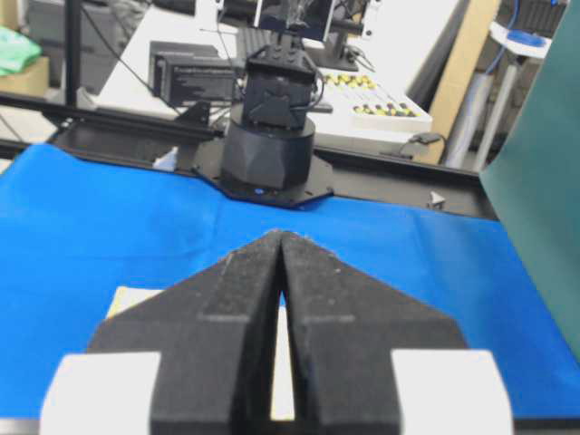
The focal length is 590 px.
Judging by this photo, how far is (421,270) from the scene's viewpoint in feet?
2.35

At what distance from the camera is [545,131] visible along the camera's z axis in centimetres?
64.9

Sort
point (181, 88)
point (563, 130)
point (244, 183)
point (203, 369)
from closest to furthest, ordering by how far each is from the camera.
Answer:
point (203, 369) → point (563, 130) → point (244, 183) → point (181, 88)

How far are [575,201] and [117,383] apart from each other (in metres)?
0.60

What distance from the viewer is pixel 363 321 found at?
0.09m

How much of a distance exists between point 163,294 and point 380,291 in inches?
1.49

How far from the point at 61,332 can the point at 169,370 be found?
0.49m

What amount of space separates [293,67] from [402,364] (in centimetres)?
66.8

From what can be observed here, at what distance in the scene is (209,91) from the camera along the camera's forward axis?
108.4 centimetres

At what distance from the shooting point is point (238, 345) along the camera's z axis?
3.32 inches

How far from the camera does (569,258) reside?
1.972 ft

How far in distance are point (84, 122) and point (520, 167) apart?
2.160 feet

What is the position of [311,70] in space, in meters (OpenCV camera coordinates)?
(0.031, -0.191, 0.721)

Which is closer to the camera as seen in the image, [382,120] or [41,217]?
[41,217]

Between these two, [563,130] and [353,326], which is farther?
[563,130]

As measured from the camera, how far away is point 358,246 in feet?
2.42

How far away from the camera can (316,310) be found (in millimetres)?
92

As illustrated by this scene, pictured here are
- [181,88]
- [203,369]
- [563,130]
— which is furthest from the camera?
[181,88]

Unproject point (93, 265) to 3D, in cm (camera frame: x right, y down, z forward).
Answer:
(-20.1, 4.2, 61.6)

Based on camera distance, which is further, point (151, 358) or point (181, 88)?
point (181, 88)

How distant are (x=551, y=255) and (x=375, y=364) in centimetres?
61.7

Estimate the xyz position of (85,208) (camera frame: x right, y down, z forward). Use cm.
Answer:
(-24.1, -2.1, 70.9)

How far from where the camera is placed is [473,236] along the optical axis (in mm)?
815
